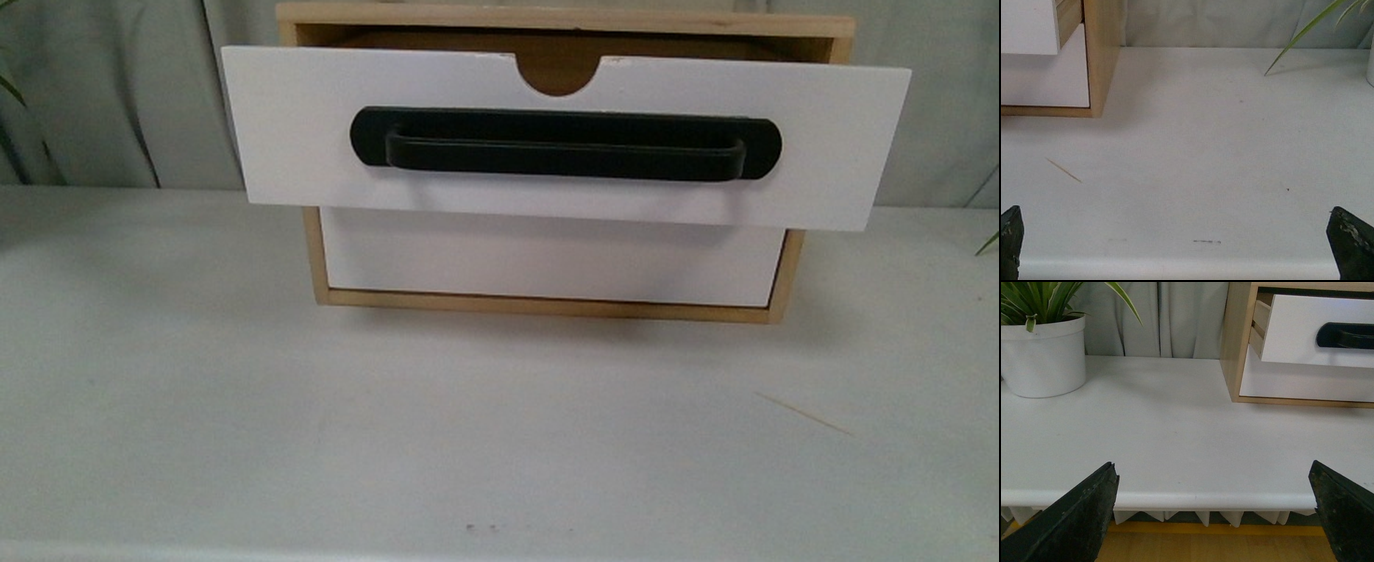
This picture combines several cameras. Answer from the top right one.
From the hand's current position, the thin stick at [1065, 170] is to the left.
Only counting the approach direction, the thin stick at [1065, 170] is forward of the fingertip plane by 213 millimetres.
